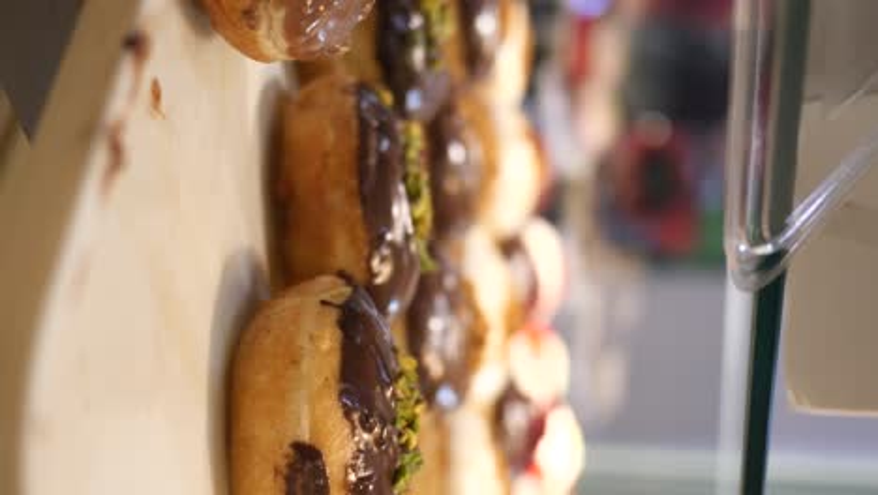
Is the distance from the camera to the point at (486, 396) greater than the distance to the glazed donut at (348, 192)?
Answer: Yes
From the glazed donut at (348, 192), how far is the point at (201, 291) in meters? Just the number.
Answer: 0.093
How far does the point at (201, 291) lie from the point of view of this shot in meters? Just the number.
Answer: 0.548
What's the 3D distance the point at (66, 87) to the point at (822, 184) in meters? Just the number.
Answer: 0.267
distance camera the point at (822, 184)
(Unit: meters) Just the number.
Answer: 0.614
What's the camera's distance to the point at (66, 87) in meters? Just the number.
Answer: 0.484
